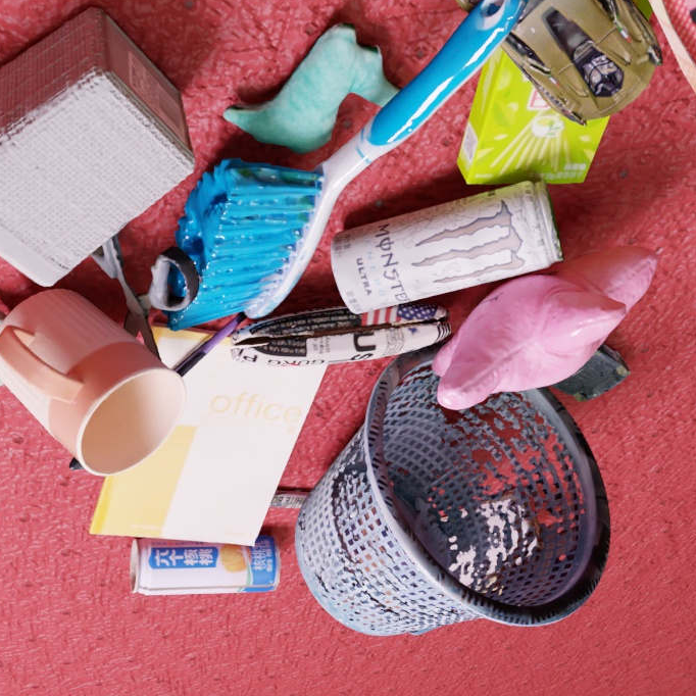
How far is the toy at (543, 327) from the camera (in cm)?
64.7
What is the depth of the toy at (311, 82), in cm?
55.2
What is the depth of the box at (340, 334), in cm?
68.0
